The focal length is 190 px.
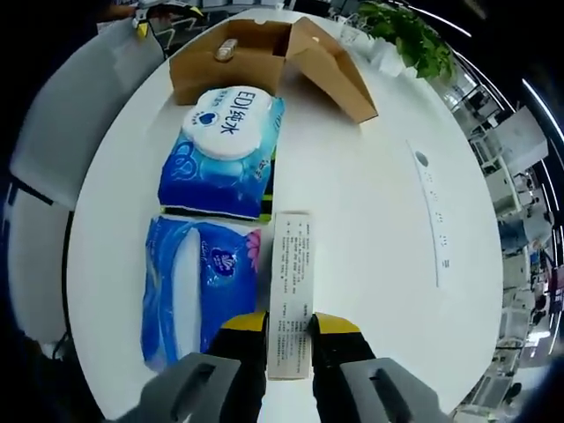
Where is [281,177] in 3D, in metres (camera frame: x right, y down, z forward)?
(-0.011, -0.056, 0.206)

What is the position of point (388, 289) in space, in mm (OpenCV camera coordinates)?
(121, 78, 200)

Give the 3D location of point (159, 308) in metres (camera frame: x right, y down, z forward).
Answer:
(-0.083, 0.052, 0.088)

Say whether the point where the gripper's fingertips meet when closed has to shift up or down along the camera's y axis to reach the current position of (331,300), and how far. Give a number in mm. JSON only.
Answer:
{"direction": "down", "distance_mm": 22}

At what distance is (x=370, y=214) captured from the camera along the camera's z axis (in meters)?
0.222

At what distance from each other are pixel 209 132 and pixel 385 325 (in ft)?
0.905

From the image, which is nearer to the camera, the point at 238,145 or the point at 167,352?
the point at 167,352

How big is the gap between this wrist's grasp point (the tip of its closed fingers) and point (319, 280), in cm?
5.9

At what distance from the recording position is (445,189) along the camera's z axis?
29.6cm

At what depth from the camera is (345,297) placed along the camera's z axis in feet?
0.608

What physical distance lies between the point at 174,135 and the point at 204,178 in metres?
0.137

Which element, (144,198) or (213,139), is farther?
(144,198)

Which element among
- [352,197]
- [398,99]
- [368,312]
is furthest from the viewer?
[398,99]

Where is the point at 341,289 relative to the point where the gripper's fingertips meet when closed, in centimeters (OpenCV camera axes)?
(4.3, 1.2, 5.9)

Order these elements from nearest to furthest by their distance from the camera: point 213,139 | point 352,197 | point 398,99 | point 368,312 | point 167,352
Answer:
point 167,352 → point 213,139 → point 368,312 → point 352,197 → point 398,99

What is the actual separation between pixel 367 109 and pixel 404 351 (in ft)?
1.154

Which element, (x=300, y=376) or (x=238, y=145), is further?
(x=238, y=145)

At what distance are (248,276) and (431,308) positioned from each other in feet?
0.920

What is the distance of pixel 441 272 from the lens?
0.233 metres

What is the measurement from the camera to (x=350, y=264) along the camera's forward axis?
197mm

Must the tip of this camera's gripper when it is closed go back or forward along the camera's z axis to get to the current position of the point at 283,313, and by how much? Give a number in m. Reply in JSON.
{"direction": "back", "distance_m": 0.021}

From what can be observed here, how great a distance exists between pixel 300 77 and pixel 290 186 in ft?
0.845

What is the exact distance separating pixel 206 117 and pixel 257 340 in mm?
165

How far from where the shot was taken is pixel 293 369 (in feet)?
0.283

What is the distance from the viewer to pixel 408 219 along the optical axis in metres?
0.238

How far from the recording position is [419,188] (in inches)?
10.46

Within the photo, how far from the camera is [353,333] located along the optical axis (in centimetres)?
7.8
